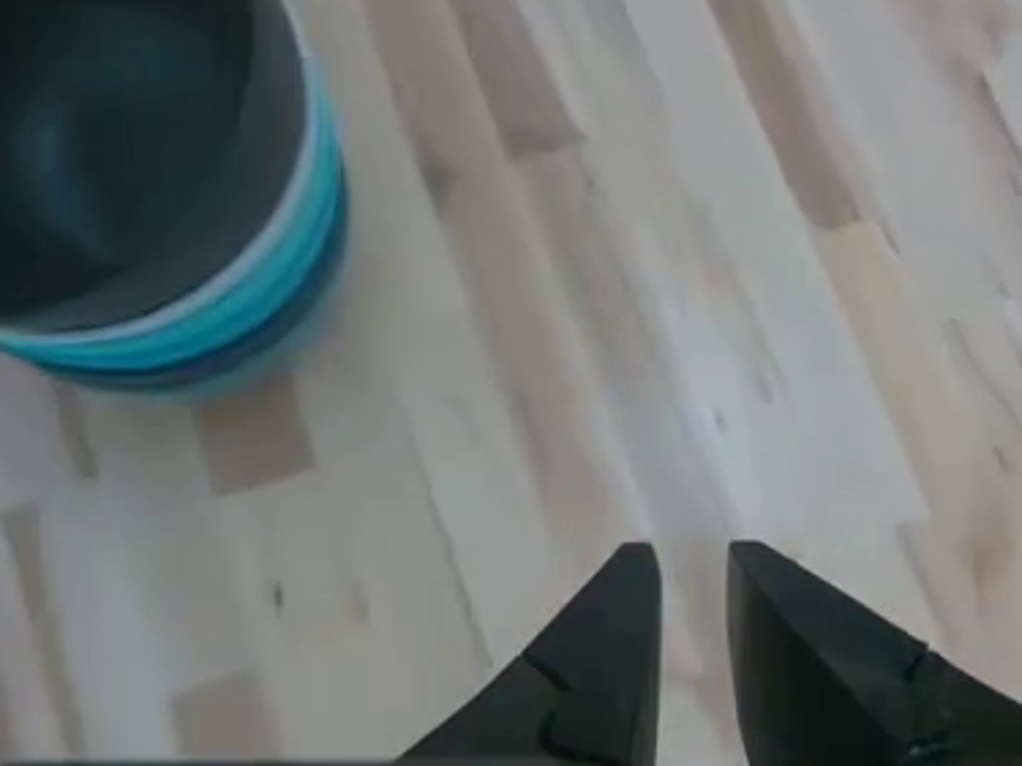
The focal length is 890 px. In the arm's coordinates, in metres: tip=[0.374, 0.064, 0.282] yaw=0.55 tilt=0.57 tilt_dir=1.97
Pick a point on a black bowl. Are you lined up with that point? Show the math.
Black bowl: at (31, 104)
Where the gripper would land: (565, 593)
Error right in the picture ≈ -0.202 m
Error up in the picture ≈ 0.173 m
Picture right, in the arm's axes = (cos(yaw), sin(yaw)) = (cos(0.55), sin(0.55)) = (0.853, 0.523)
Picture up, in the arm's axes = (-sin(yaw), cos(yaw)) = (-0.523, 0.853)
Move = error right × picture right + error up × picture up = -0.202 × (0.853, 0.523) + 0.173 × (-0.523, 0.853) = (-0.263, 0.042) m
Goal = tip + move = (0.374, 0.064) + (-0.263, 0.042) = (0.111, 0.106) m
Distance to move = √((-0.263)² + 0.042²) = 0.266 m
Lined up (within 0.02 m)? 0.266 ≥ 0.02, so no
